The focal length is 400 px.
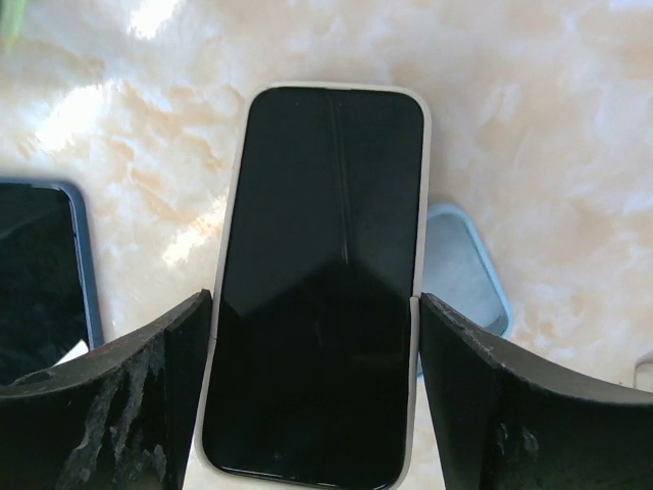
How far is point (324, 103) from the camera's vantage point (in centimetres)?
15.0

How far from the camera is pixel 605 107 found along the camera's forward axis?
169 mm

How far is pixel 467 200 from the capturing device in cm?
18.3

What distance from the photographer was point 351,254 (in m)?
0.14

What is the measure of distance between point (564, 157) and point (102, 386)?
191 mm

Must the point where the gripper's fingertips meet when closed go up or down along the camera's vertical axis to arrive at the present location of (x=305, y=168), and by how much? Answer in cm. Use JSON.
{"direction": "up", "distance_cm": 4.9}

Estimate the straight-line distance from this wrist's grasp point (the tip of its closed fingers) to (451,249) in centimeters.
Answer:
7.6

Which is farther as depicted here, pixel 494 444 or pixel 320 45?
pixel 320 45

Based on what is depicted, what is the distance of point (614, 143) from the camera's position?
0.17 m

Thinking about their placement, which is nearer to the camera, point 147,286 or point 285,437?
point 285,437

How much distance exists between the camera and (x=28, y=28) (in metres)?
0.17

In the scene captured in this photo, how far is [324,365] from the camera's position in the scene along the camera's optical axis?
141mm

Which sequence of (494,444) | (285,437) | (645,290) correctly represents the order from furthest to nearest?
(645,290) > (285,437) > (494,444)

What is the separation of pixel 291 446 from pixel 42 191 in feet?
0.52

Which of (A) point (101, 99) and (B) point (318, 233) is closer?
(B) point (318, 233)

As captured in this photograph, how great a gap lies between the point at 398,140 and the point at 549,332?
0.13m

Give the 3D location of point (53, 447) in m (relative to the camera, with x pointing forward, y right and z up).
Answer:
(0.059, -0.041, -0.030)

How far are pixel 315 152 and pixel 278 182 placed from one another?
0.02m

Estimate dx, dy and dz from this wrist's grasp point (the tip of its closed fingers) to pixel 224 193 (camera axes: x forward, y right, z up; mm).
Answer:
(36, -43, 46)

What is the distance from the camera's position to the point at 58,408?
0.198ft

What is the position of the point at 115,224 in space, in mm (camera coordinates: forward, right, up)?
(190, -101, 12)

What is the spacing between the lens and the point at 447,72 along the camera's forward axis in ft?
0.55

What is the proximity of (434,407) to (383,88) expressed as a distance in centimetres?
11.3

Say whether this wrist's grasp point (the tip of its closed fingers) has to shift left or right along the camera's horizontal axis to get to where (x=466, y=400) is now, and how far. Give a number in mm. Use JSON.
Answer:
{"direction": "right", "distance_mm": 37}

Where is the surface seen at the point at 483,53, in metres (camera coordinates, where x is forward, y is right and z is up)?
(0.165, 0.065, 0.081)

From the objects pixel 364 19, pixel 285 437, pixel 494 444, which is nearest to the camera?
pixel 494 444

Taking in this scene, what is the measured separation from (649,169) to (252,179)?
0.571ft
